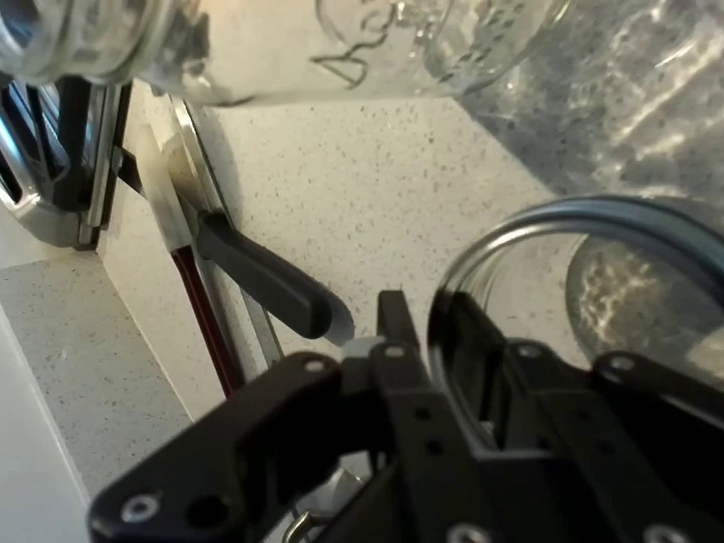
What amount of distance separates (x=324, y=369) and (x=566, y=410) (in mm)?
48

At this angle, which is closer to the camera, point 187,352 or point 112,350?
point 187,352

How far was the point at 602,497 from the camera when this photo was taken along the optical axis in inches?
3.07

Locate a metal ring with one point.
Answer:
(617, 207)

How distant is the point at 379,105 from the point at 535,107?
0.077m

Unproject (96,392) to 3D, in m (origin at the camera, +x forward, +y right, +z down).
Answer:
(0.477, -0.236, 0.108)

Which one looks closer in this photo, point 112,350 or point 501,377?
point 501,377

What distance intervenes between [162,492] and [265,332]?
0.974ft

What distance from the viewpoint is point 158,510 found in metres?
0.080

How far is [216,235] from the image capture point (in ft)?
1.180

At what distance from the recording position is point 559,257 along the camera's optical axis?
0.719 ft

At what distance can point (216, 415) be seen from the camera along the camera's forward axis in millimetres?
102

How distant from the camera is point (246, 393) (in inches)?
4.32

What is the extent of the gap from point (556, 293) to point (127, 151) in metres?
0.379

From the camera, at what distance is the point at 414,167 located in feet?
0.852

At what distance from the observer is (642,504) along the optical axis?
0.252 feet

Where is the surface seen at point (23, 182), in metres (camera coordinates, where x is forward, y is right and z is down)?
(0.515, -0.327, -0.086)

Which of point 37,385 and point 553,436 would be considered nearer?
point 553,436
